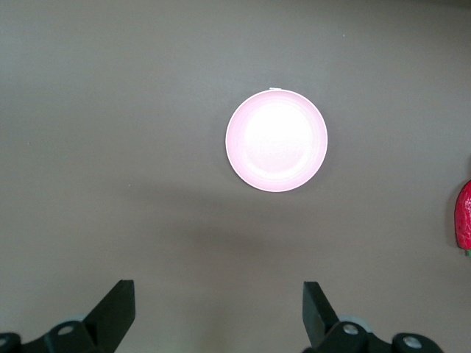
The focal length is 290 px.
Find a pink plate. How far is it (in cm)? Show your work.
Position in the image: (277, 132)
Edges: (276, 89), (276, 191)
Apparent size = 191 - 89 = 102 px
True size: about 19.9 cm
Depth = focal length * true size / apparent size = 290 * 19.9 / 102 = 56.6 cm
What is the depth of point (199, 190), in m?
0.591
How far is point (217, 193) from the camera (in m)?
0.592
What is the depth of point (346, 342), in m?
0.097
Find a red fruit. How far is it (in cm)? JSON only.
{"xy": [460, 209], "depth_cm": 58.3}
